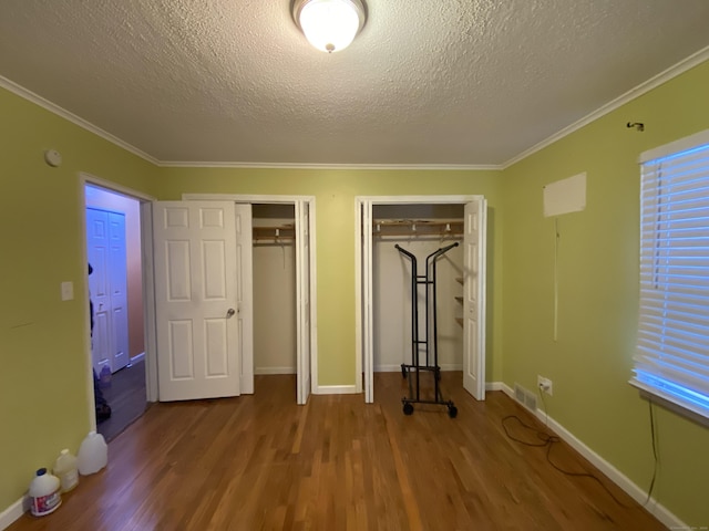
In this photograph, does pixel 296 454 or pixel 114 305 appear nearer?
pixel 296 454

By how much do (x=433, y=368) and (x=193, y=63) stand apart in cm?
288

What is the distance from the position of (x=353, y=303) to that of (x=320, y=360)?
709 mm

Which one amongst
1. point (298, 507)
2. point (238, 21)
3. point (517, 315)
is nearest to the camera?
point (238, 21)

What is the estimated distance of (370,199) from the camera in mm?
2979

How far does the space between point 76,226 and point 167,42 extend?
1478 millimetres

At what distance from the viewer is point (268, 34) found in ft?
4.09

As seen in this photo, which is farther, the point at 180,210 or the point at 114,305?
the point at 114,305

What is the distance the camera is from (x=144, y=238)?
2.87m

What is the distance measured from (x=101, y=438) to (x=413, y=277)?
2.80 m

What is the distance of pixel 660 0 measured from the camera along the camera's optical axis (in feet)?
3.58

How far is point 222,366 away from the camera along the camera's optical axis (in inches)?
117

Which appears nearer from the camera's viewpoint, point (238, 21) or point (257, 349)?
point (238, 21)

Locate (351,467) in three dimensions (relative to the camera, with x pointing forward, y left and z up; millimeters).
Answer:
(2002, 19, -1408)

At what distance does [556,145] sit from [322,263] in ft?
7.62

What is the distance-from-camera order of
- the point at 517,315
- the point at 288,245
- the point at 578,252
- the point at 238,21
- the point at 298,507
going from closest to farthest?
1. the point at 238,21
2. the point at 298,507
3. the point at 578,252
4. the point at 517,315
5. the point at 288,245

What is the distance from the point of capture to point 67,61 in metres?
1.41

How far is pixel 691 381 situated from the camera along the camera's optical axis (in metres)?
1.42

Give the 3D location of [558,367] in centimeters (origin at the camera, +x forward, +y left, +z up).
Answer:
(232, -165, -83)

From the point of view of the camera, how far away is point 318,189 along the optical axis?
3035 millimetres

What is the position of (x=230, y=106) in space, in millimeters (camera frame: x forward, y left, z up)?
(1849, 795, 1023)

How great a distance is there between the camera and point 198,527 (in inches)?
61.4

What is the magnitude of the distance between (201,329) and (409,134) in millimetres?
2710
